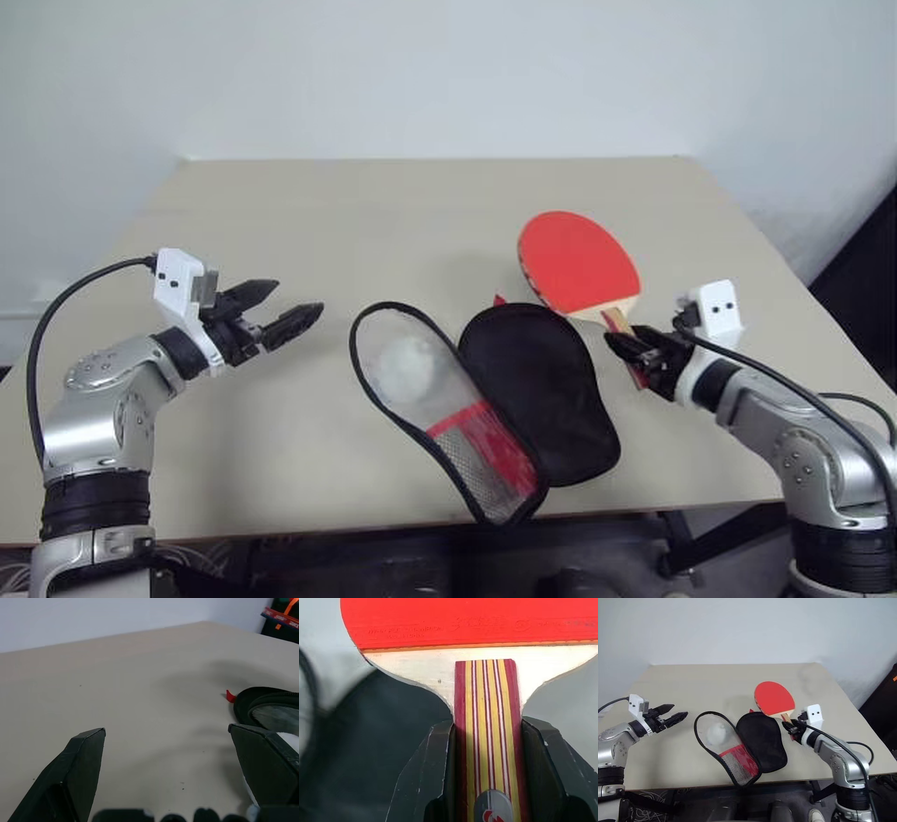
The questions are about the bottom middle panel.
Operator: How far away does the surface at (529, 773) sit from the point where this was shot in centimetres? Digits only.
Robot: 7.8
Operator: Compute the norm of the vector from the surface at (576, 623) to the surface at (529, 773). Use centimetres. Digits only.
Robot: 7.7
Operator: For this photo, is the surface at (501, 658) or the surface at (464, 739) closer to the camera?
Robot: surface at (464, 739)
Operator: Work out which of the surface at (405, 619) and the surface at (521, 731) is closer to the camera.
Robot: surface at (521, 731)
Operator: distance the surface at (421, 635) and the surface at (501, 658)
Use centimetres. Digits only.
Robot: 3.9
Operator: How far into the scene is the surface at (421, 635), counting from the camera in centimetres? Digits only.
Robot: 11.8
Operator: Depth reading at the surface at (576, 623) in centimetres? Digits only.
Robot: 11.3
Operator: The surface at (464, 739) from the surface at (521, 731), distance in centimetres? Digits only.
Robot: 2.1
